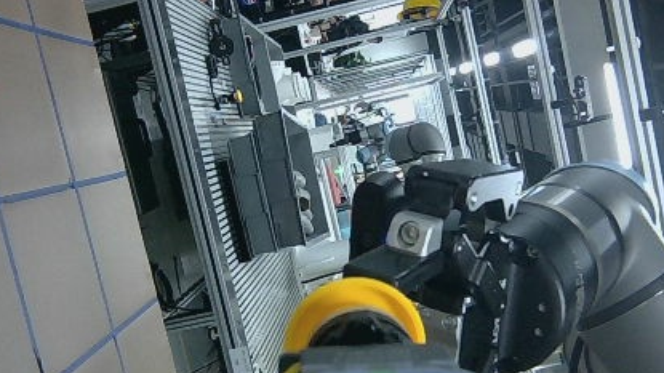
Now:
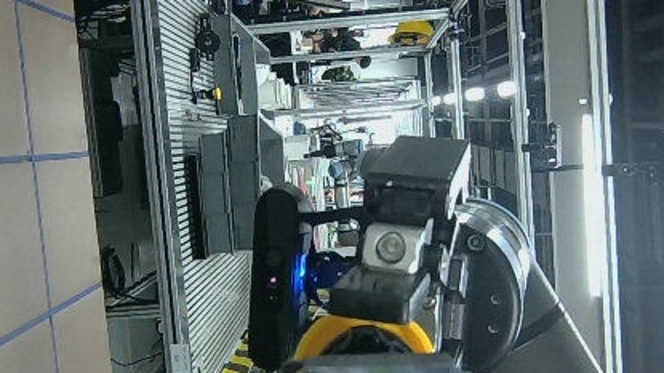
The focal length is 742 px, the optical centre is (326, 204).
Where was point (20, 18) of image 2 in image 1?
[43, 50]
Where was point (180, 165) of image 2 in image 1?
[213, 172]
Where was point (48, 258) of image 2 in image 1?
[104, 280]
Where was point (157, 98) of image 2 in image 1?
[182, 109]
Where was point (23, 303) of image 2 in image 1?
[87, 327]
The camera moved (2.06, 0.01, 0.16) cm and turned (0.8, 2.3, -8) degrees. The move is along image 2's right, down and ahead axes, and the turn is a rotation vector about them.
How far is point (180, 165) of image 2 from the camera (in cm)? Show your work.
Match in image 1: (213, 172)
Lens distortion: small
With the camera's turn undone = (213, 172) rotated by (-0.8, -2.3, 8) degrees = (187, 165)
Parallax in x = 187 - 180 = 7 px, too small to triangulate
Depth ~ 204.9 cm
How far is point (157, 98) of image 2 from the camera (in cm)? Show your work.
Match in image 1: (182, 109)
Lens distortion: small
With the camera's turn undone = (182, 109) rotated by (-0.8, -2.3, 8) degrees = (165, 97)
Parallax in x = 165 - 157 = 8 px, too small to triangulate
Depth ~ 196.0 cm
